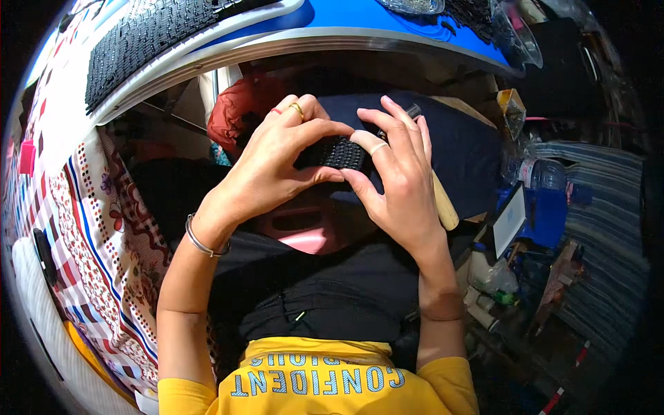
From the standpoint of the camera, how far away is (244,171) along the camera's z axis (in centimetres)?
16.7

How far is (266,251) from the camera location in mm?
430

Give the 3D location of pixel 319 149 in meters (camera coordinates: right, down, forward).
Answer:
(-0.010, -0.054, 0.189)

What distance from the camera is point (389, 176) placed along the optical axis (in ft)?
0.591

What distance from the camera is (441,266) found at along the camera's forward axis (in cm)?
22.6

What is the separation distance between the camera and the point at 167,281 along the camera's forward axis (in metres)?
0.199

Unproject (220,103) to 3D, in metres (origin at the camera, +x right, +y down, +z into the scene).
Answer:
(-0.294, -0.281, 0.468)

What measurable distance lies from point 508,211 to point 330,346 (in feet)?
2.945

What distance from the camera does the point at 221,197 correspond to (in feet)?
0.573

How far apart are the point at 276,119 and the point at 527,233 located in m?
1.293

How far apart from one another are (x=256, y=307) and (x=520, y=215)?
110.8 cm

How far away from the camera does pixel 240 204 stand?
6.80 inches

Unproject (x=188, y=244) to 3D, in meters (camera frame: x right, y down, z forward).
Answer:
(-0.153, 0.039, 0.191)

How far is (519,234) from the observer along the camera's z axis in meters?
0.757

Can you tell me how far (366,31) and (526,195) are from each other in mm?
1067

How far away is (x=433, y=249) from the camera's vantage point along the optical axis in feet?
0.682
